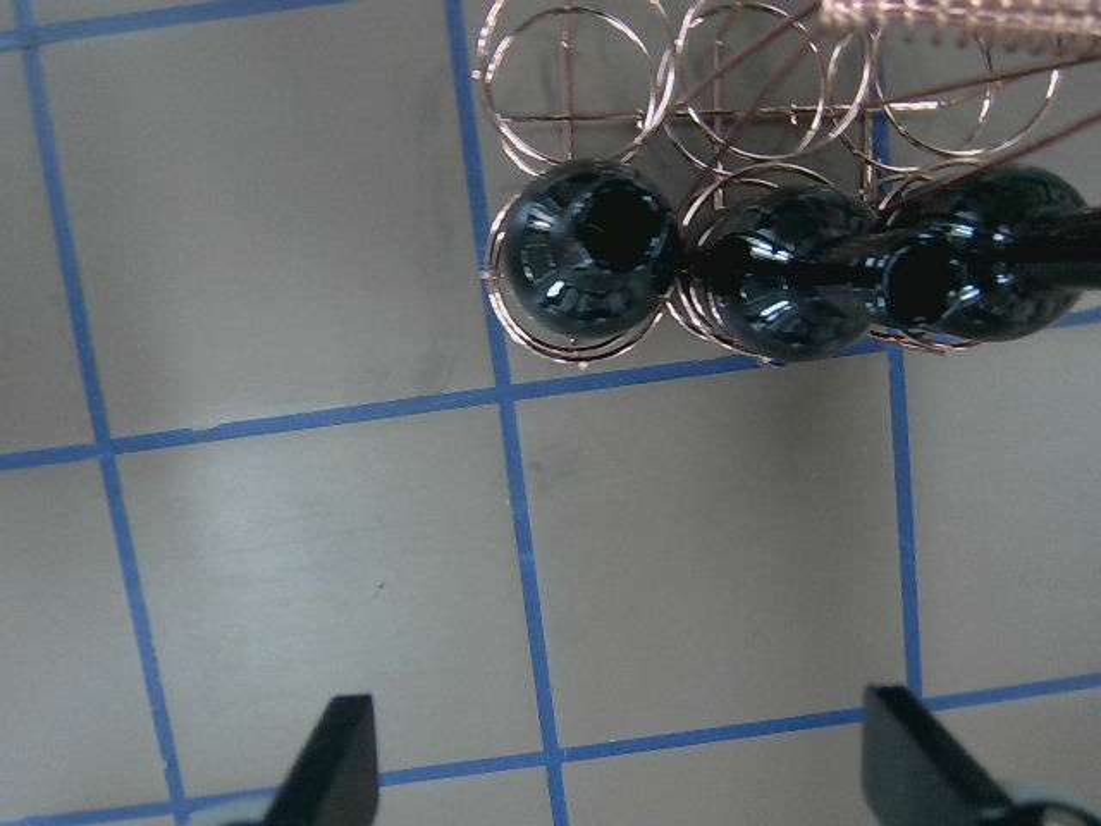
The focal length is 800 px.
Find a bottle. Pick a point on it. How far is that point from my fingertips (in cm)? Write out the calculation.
Where the fingertips would meet: at (612, 701), depth ≈ 16.0 cm
Bottle: at (616, 276), depth ≈ 30.1 cm
Ahead = object depth - fingertip depth = 30.1 - 16.0 = 14.1 cm
Right of the fingertips ≈ 1.2 cm
Down from the fingertips ≈ -10.9 cm
Straight-line distance = √(ahead² + right² + down²) = √(14.1² + 1.2² + (-10.9)²) = 17.9 cm
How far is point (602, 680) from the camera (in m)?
0.516
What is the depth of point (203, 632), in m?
0.506
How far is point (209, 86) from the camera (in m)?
0.457
